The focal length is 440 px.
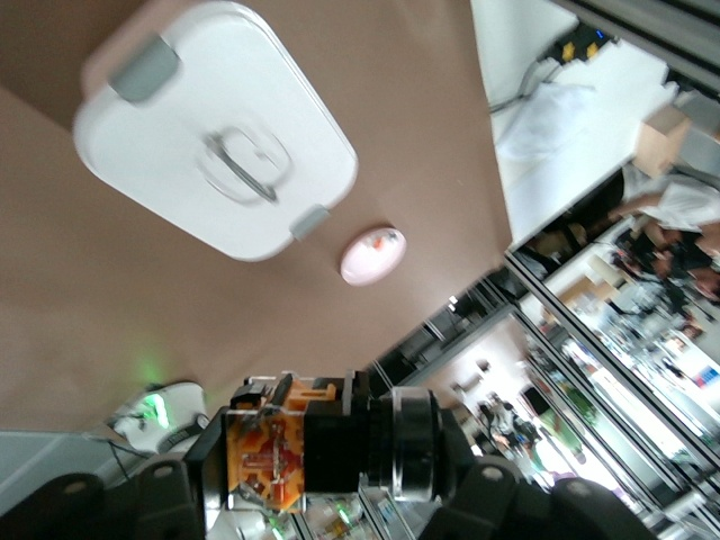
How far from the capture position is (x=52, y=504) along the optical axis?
0.096 meters

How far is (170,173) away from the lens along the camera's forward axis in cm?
49.3

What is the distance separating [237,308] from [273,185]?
0.476m

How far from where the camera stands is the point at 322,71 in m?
0.673

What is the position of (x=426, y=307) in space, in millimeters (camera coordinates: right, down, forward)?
(225, 117, 1553)

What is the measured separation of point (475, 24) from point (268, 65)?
475mm

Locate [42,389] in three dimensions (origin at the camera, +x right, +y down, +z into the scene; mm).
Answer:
(-626, 224, 842)

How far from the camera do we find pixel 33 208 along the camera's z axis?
1.943ft

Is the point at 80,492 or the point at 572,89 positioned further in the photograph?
the point at 572,89

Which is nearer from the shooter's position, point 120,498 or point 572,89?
point 120,498

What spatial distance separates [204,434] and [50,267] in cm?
69.3

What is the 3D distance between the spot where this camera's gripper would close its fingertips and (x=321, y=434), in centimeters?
4.0

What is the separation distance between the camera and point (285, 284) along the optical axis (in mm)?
1016

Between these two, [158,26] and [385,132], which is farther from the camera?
[385,132]

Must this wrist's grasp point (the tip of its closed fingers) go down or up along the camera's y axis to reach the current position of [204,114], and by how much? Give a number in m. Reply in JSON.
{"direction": "up", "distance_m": 0.234}

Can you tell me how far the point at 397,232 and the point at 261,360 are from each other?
519mm

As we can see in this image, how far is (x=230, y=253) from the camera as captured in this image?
0.629 m

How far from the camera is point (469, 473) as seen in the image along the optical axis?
11.3 centimetres

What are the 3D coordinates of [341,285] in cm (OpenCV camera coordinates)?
(-5.8, 2.7, 114.4)

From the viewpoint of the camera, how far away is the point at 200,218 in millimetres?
560

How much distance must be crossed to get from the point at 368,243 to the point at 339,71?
1.441ft

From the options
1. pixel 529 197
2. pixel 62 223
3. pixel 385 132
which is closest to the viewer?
pixel 62 223

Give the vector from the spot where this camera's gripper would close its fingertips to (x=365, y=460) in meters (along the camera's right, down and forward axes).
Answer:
(0.011, -0.007, -0.036)

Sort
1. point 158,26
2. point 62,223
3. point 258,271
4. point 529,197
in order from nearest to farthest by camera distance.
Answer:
point 158,26 → point 62,223 → point 258,271 → point 529,197

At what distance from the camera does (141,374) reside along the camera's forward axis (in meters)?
0.969

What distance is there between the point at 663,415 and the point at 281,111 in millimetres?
1305

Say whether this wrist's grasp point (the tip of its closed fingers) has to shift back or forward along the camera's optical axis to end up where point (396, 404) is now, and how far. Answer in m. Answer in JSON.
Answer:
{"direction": "back", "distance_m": 0.028}
